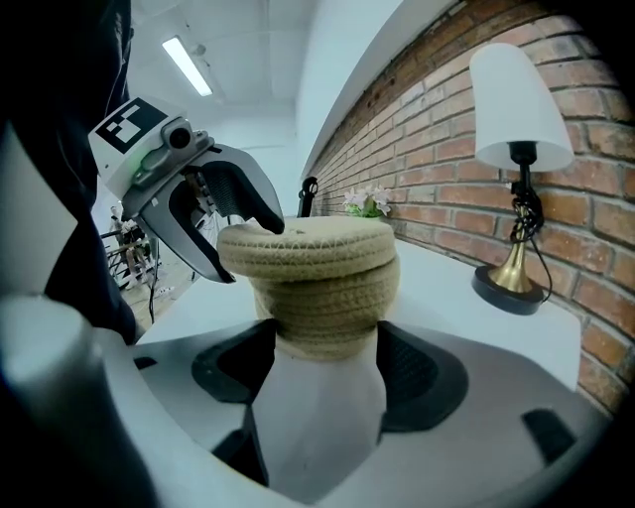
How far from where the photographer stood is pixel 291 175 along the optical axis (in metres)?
2.848

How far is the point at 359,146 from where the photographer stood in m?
0.727

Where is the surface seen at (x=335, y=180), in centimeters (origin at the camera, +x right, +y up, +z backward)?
(13.9, 59.3, -119.1)

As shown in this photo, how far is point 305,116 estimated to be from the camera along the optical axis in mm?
1463

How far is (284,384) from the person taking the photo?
98mm

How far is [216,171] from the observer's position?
4.51 inches

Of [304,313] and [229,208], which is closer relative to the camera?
[304,313]

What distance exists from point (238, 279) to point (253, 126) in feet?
11.678

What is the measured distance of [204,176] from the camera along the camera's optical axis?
114mm

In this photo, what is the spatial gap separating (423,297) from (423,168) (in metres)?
0.405

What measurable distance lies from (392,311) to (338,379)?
0.116 metres

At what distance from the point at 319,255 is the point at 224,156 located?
134 millimetres

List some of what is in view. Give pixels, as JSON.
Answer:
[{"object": "brick wall", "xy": [477, 197]}, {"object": "lid", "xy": [308, 247]}]

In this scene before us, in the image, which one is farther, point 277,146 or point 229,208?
point 277,146

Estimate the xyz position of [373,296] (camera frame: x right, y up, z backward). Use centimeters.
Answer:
(3.6, -3.1, -9.5)

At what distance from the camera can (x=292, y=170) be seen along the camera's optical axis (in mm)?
2828

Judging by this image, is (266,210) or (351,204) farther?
(351,204)

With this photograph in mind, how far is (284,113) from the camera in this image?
2482 mm
